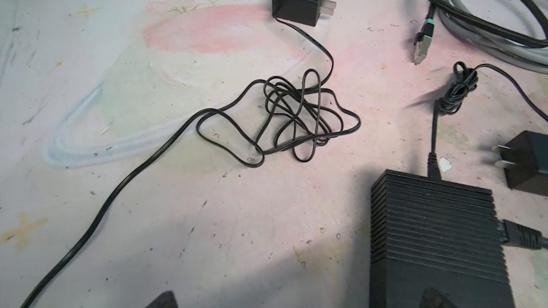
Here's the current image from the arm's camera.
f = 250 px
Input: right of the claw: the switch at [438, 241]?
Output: yes
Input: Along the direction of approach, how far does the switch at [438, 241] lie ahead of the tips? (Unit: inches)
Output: 1.6
